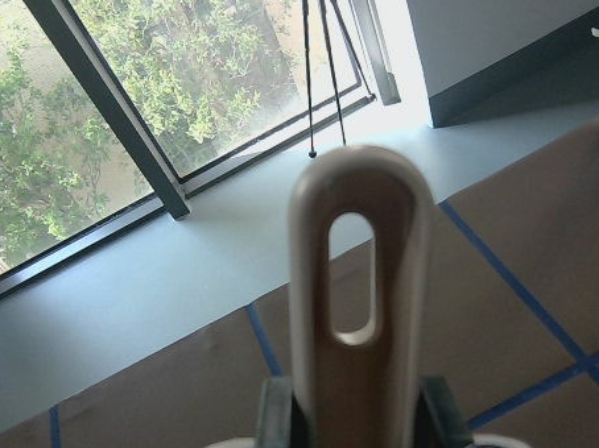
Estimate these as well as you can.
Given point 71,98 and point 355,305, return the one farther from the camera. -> point 71,98
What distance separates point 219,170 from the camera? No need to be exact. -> 244cm
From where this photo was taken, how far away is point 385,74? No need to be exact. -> 231cm
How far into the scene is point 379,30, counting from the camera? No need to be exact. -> 218cm
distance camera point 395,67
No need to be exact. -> 224cm
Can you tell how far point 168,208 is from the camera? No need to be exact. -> 238cm
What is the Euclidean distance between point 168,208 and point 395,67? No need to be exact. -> 99cm
